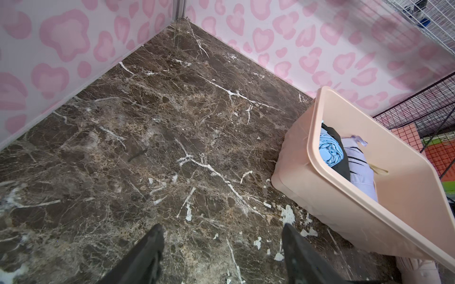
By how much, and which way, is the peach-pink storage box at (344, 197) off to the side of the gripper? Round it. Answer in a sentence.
For the fingers to line up with the peach-pink storage box at (344, 197), the hand should shift 19 centimeters to the right.
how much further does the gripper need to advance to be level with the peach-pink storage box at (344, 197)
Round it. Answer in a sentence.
Counting only the direction the gripper points, the peach-pink storage box at (344, 197) is ahead of the jaw tips by 12 centimeters.
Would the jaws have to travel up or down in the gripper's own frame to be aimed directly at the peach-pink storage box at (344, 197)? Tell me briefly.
You'd move down.
